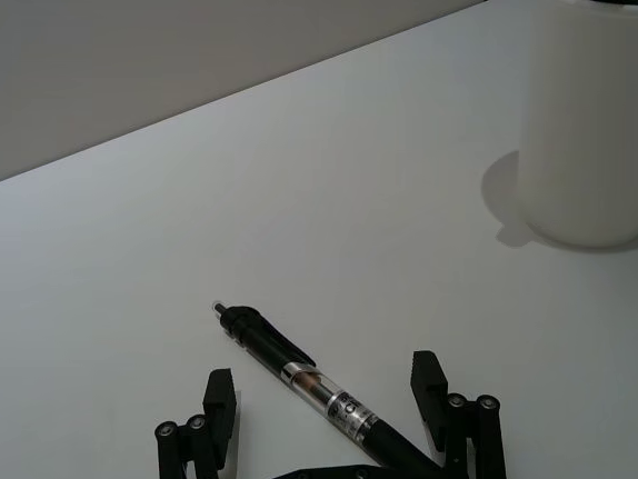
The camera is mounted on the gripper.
I'd like to know which is nearer the camera: point <446, 179> or the pen at <305, 378>.
pen at <305, 378>
Estimate how far from the lens point <555, 173> is. (in cm)
21.0
